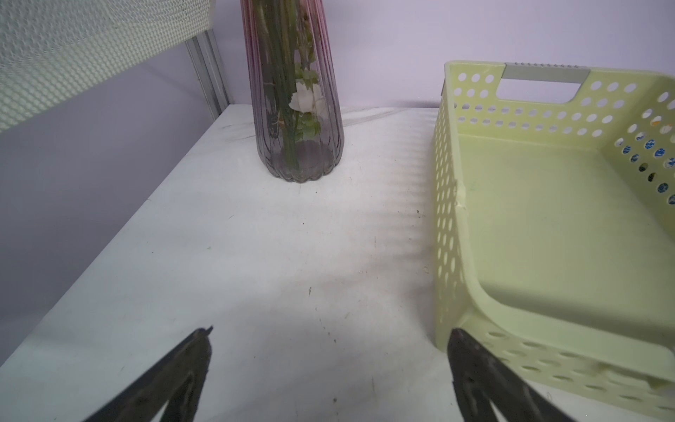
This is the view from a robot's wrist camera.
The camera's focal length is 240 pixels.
Camera-to-point at (561, 86) range? A rough figure will do.
Answer: 27 centimeters
Estimate the camera's range to the point at (580, 338). A rough figure will do.
Answer: 8 centimeters
How far off is the point at (432, 184) from whoever took this picture? A rough figure will do.
Answer: 26 centimeters
How far does the point at (389, 28) lie from the point of view of this shot? A rough figure will do.
Answer: 35 centimeters
How far does the camera sit from the point at (448, 43)? A rough figure will do.
Answer: 35 centimeters
